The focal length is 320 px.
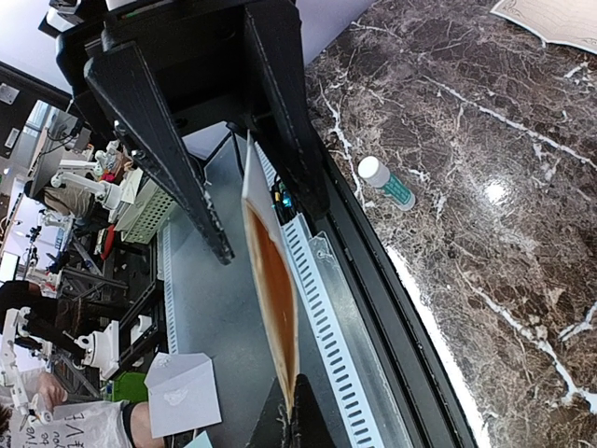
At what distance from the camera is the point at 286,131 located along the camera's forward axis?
10.0cm

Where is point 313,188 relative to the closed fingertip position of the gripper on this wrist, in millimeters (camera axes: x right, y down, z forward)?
(7, -64, 8)

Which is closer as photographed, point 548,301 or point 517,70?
point 548,301

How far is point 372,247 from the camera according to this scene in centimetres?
36.3

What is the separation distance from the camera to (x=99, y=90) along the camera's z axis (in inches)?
3.28

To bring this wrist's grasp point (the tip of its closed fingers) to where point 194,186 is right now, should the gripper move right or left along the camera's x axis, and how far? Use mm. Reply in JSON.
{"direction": "left", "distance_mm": 28}

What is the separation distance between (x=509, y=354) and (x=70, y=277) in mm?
3460

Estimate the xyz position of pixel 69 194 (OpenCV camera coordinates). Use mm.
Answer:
(-2298, -312, 2784)

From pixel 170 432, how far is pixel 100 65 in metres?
0.61

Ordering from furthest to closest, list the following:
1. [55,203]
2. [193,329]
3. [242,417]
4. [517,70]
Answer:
1. [55,203]
2. [193,329]
3. [242,417]
4. [517,70]

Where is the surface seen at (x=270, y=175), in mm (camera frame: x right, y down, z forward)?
(-33, -85, 545)

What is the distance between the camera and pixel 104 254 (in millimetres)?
2506

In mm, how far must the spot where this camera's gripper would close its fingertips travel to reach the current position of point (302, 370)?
304

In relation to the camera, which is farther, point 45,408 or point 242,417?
point 45,408

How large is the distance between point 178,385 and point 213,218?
552 millimetres

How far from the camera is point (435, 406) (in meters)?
0.25

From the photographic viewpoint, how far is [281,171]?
12.2cm

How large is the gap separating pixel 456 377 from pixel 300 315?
210mm

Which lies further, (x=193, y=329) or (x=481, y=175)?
(x=193, y=329)

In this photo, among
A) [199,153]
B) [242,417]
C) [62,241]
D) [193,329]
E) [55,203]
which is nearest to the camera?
[242,417]

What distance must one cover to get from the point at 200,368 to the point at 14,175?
4311 millimetres

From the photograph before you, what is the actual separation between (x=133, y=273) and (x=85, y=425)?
2.72m

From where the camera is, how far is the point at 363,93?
456mm

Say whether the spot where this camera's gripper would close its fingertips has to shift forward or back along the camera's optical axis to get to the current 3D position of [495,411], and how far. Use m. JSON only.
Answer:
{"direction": "forward", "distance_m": 0.114}

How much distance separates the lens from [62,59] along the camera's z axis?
87 millimetres

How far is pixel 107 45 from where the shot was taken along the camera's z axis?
8.4 centimetres

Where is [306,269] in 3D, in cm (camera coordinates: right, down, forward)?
(2.2, 5.9, 42.0)
